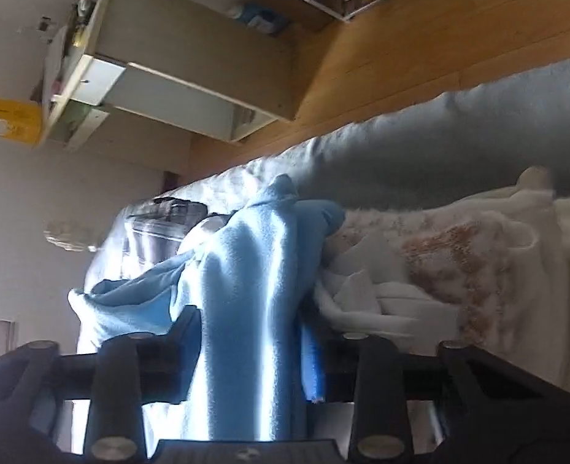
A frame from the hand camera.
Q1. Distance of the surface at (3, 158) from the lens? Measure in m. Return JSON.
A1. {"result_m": 1.518}

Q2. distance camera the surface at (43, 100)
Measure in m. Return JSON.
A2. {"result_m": 1.438}

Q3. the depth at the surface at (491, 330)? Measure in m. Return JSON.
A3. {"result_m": 0.138}

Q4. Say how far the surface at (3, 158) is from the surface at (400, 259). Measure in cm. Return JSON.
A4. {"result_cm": 179.5}

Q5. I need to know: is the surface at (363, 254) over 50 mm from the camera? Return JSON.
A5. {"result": true}

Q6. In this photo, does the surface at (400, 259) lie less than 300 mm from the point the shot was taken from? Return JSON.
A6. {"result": true}

